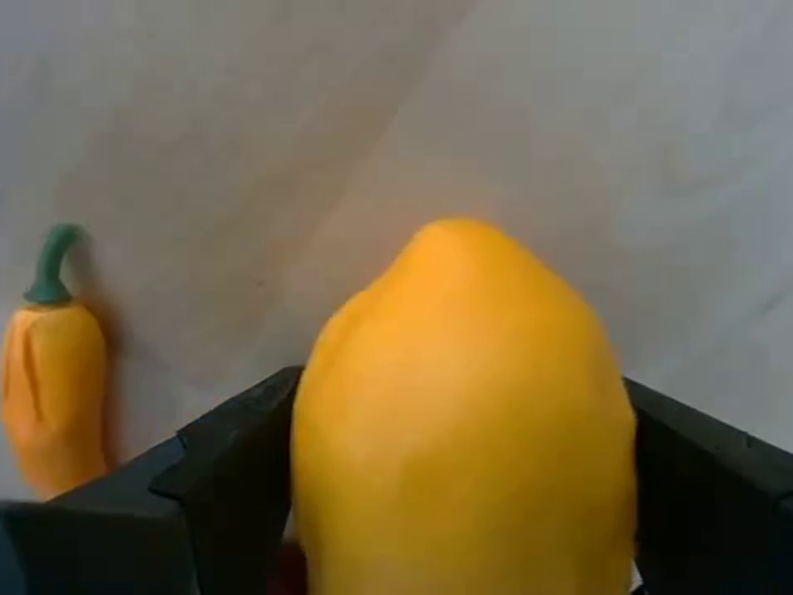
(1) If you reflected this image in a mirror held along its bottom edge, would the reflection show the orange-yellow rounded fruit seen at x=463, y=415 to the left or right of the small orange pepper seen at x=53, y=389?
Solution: right
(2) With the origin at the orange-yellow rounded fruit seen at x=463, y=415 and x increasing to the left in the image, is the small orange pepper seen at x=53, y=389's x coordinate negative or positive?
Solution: positive
